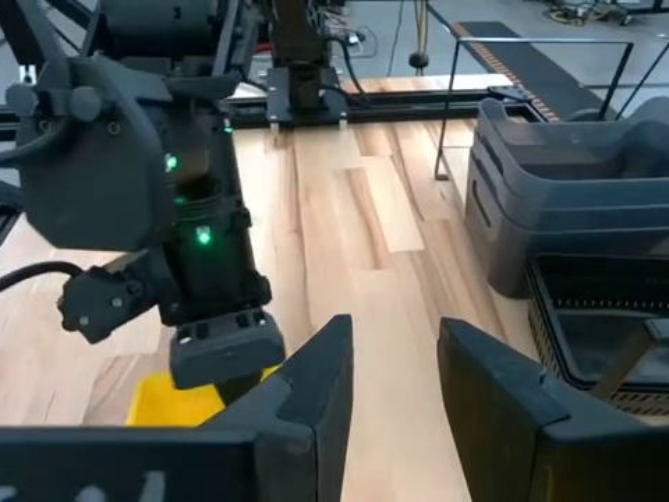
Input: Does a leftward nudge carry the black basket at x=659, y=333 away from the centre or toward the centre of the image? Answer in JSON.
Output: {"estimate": "toward the centre"}
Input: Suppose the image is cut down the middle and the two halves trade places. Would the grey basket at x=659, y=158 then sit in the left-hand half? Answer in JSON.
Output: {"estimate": "yes"}
